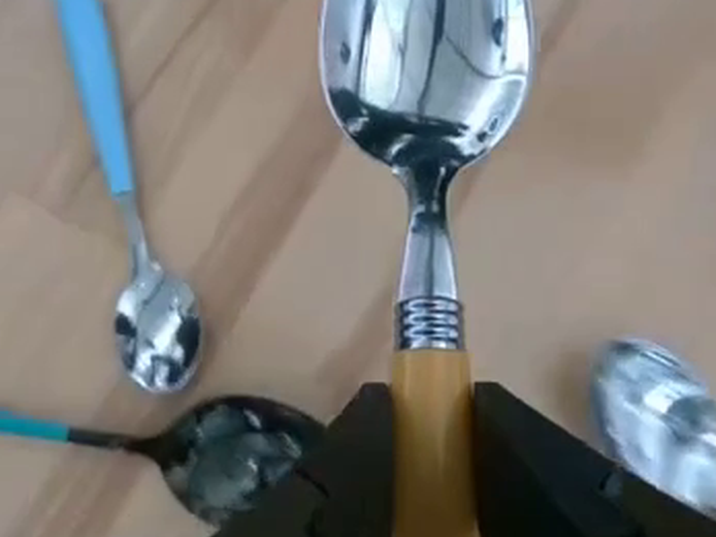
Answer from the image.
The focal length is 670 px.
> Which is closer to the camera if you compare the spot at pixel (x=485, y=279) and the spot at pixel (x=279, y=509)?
spot at pixel (x=279, y=509)
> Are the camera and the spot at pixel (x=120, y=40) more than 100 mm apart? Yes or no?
yes
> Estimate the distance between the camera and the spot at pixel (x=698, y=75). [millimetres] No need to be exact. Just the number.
248
